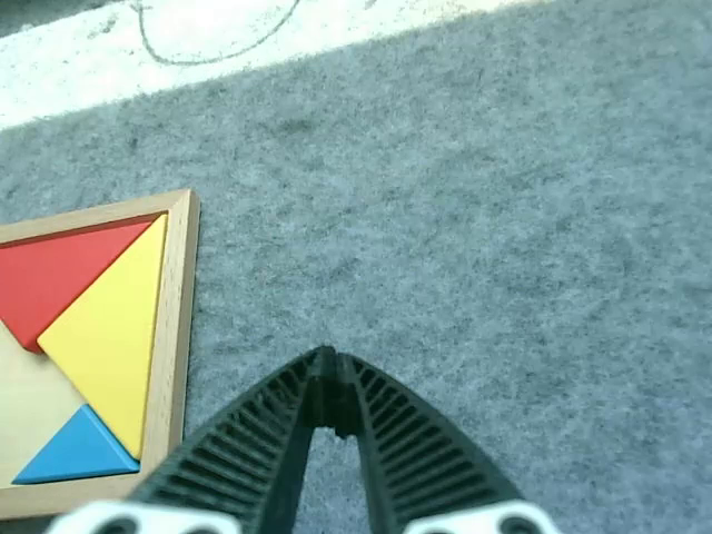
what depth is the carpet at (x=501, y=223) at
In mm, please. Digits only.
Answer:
179
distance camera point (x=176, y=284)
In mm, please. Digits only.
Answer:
188
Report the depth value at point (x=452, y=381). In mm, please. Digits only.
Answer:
160
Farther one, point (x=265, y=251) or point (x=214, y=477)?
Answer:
point (x=265, y=251)
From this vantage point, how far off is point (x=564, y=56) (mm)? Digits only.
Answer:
204
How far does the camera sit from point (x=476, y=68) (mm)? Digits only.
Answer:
212
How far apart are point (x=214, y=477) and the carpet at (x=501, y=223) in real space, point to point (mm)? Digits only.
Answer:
130
